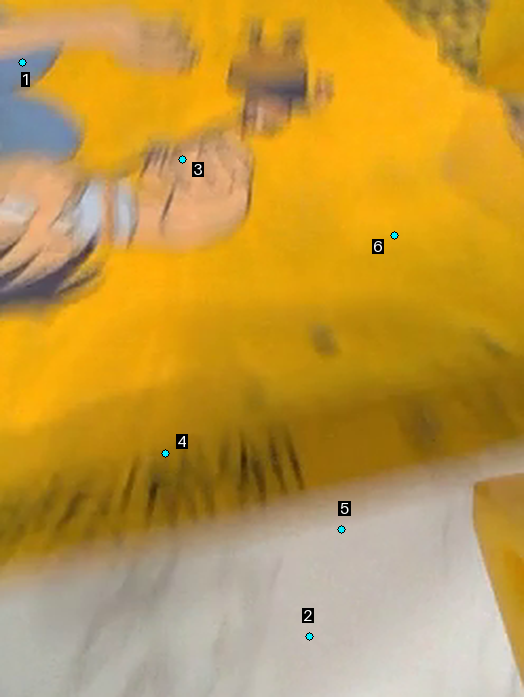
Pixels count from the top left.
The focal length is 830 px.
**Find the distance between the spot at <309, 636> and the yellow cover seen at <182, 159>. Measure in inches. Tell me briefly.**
9 in or so.

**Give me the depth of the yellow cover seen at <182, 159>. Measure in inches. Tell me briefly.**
About 5 in.

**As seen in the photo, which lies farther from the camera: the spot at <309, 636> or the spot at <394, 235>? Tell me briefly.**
The more distant is the spot at <309, 636>.

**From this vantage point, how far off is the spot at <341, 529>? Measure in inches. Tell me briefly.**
It's about 13 in away.

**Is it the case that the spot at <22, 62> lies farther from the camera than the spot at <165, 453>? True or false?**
true

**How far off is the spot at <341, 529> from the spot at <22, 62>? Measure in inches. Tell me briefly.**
They're about 10 in apart.

